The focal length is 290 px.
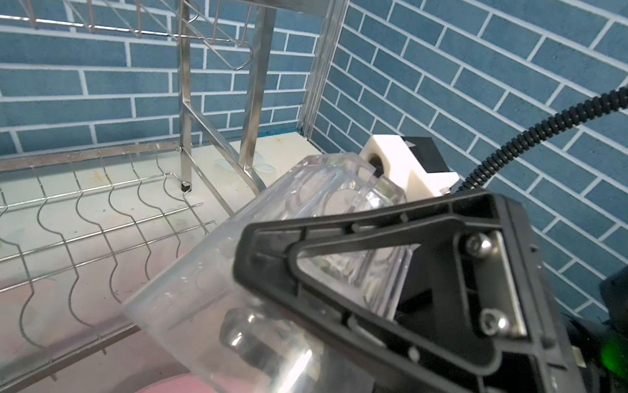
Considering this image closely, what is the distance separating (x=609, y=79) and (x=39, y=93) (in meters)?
0.811

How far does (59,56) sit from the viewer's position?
42.7cm

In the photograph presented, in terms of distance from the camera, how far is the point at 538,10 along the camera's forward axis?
0.443 meters

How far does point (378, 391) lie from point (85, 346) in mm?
352

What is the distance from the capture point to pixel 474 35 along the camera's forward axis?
51.1cm

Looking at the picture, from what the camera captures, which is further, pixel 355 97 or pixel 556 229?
pixel 355 97

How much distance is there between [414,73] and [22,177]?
680 mm

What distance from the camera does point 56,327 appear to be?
12.10 inches

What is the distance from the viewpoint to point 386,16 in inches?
24.16

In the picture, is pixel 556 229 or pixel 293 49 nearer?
pixel 556 229

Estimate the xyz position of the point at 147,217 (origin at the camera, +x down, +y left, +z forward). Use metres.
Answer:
(0.031, 0.248, 0.443)

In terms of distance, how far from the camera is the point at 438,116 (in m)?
0.585

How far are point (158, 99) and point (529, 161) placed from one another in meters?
0.674

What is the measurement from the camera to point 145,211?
45.2 cm

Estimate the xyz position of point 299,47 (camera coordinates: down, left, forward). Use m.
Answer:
(-0.315, 0.030, 0.683)

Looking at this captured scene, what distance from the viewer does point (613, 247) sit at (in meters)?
0.437

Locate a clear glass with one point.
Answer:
(205, 292)

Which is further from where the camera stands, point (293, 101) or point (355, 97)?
point (293, 101)
